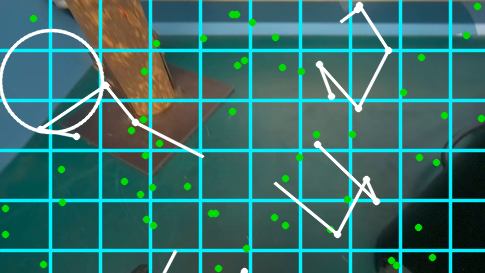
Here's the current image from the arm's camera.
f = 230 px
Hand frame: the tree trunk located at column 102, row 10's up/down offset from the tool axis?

7.9 centimetres up

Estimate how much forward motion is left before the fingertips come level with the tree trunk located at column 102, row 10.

~13.2 centimetres

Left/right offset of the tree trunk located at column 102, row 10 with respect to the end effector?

12.9 centimetres to the left

